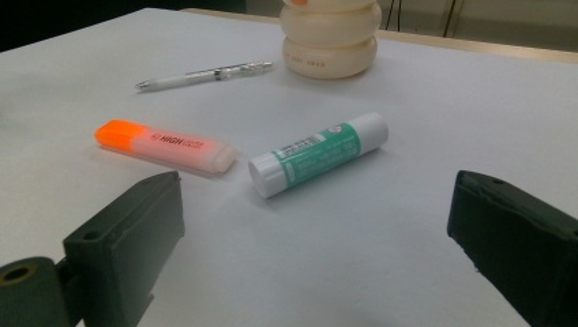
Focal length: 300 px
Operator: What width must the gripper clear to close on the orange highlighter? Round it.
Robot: 2 cm
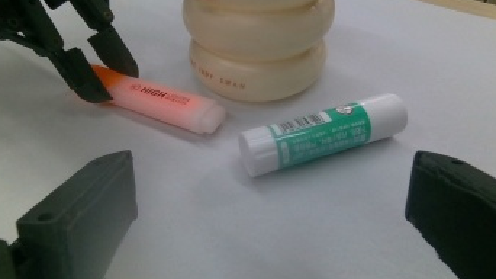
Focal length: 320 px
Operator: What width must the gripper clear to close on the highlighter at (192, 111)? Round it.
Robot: 2 cm
